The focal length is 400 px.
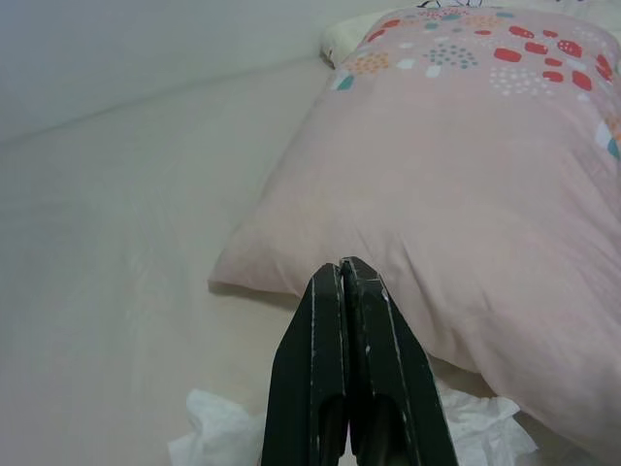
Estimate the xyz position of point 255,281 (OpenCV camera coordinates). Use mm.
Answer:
(-54, 47, 381)

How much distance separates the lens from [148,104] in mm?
846

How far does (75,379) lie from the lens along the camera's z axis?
0.435m

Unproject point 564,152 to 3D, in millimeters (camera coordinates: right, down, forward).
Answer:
(223, -70, 351)

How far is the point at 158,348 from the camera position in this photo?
0.438 metres

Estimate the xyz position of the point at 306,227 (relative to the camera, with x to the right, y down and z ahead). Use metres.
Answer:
(-0.006, -0.004, 0.358)

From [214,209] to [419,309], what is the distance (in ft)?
1.176

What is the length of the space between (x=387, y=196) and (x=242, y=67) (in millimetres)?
651

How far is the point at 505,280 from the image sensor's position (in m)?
0.290

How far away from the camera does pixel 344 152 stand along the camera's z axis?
39.2 centimetres

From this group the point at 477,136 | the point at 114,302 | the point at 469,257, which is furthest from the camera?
the point at 114,302

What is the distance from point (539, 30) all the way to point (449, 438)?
0.589 metres

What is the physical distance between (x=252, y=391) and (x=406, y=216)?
218 mm

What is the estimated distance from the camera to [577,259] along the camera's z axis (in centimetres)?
29.6

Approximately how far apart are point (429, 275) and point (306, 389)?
0.254 meters

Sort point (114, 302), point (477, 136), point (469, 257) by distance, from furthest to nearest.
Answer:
point (114, 302) → point (477, 136) → point (469, 257)

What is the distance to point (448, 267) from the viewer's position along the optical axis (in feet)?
0.989

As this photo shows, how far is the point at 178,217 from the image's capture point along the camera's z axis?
0.575m

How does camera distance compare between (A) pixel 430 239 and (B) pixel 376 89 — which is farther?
(B) pixel 376 89

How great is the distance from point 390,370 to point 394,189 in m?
0.295

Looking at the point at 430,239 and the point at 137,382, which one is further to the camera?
the point at 137,382

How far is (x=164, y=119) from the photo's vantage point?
79.8 centimetres
